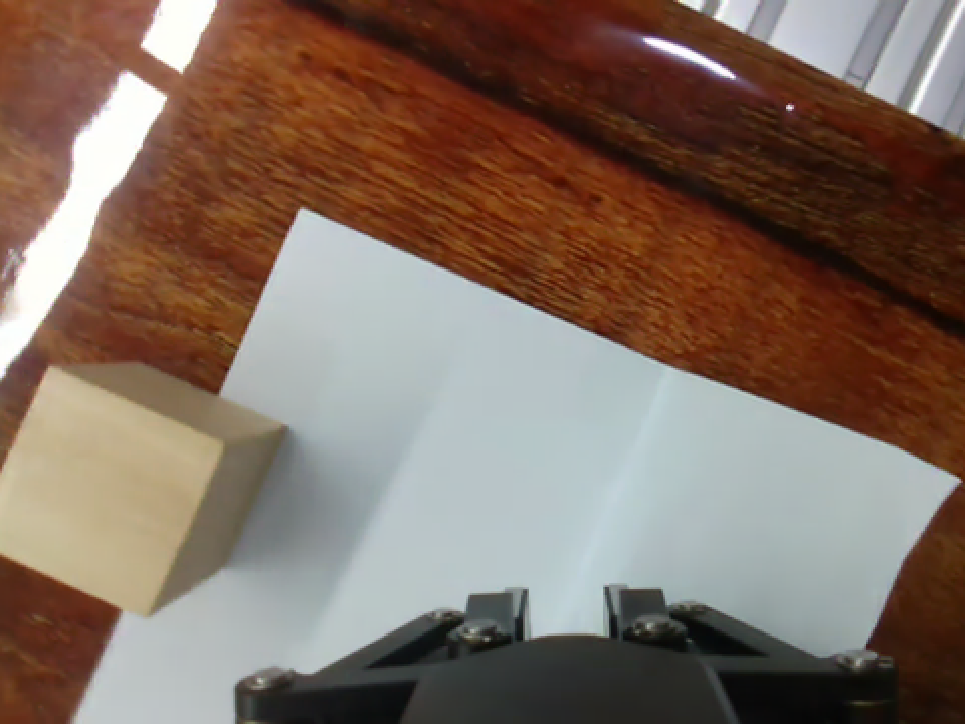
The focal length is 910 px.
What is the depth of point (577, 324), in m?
0.338
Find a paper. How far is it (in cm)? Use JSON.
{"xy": [507, 455], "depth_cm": 33.6}
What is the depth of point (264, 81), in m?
0.338
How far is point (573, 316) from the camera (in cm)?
33.7
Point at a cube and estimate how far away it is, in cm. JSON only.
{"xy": [141, 455], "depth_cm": 27.6}
